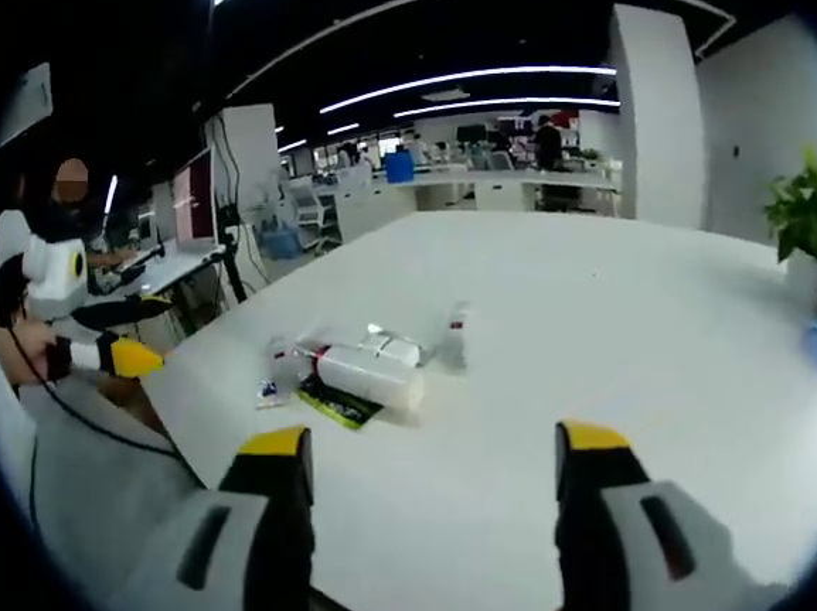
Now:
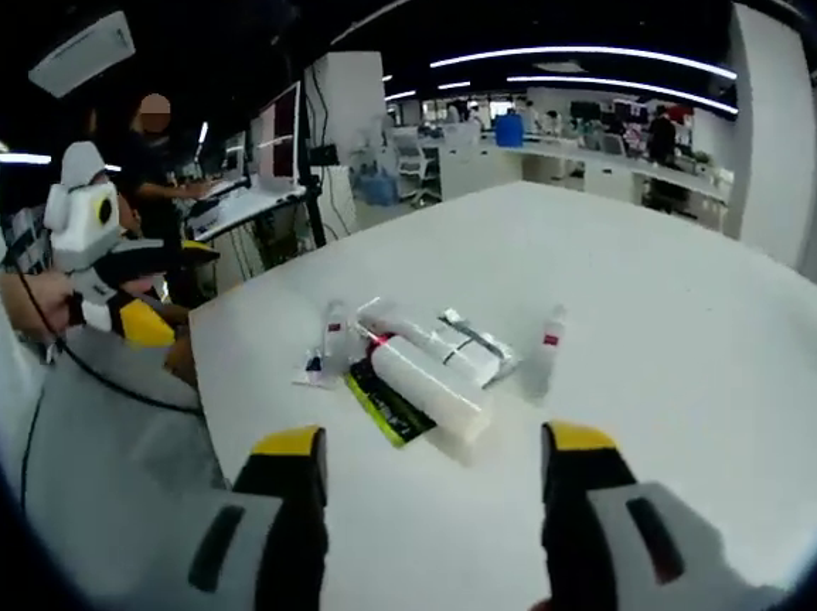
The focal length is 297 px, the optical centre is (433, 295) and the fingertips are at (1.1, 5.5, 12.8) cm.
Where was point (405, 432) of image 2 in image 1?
[358, 417]
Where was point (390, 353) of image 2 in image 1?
[330, 363]
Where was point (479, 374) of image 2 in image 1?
[405, 363]
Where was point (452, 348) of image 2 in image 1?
[377, 349]
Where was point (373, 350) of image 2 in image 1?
[316, 363]
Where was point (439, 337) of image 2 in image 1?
[365, 344]
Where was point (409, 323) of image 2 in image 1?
[342, 340]
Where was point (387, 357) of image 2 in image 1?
[328, 366]
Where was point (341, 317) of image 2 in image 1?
[284, 347]
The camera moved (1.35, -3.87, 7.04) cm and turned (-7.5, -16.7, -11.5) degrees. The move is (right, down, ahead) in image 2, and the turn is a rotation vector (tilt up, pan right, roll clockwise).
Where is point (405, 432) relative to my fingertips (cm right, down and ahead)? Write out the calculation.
Match in image 1: (358, 417)
Lens distortion: small
Corrected for the turn = (358, 417) rotated by (7.5, 16.7, 11.5) degrees = (430, 362)
Parallax in y = 362 - 432 = -70 px
Pixels from centre = 362 - 295 = 67 px
Depth = (focal length · move down - pixels from centre · move ahead) / parallax = (297 · (-3.87) - 67 · 7.04) / (-70) = (-1149.39 - 471.68) / (-70) = -1621.07 / (-70) = 23.2 cm
Right of the camera ≈ -2.4 cm
Down from the camera ≈ 11.7 cm
From the fingertips = (right, down, depth) - fingertips = (-2.4, 11.7, 23.2) - (1.1, 5.5, 12.8) = (-3.5, 6.2, 10.4) cm
Between the fingers? no
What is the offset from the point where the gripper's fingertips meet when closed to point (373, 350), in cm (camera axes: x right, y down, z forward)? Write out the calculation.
Match in image 1: (316, 363)
Lens distortion: small
Corrected for the turn = (316, 363) rotated by (7.5, 16.7, 11.5) degrees = (402, 306)
Parallax in y = 306 - 350 = -44 px
Pixels from centre = 306 - 295 = 11 px
Depth = (focal length · move down - pixels from centre · move ahead) / parallax = (297 · (-3.87) - 11 · 7.04) / (-44) = (-1149.39 - 77.44) / (-44) = -1226.83 / (-44) = 27.9 cm
Right of the camera ≈ -5.9 cm
Down from the camera ≈ 5.3 cm
From the fingertips = (right, down, depth) - fingertips = (-5.9, 5.3, 27.9) - (1.1, 5.5, 12.8) = (-7.0, -0.2, 15.1) cm
Between the fingers? no
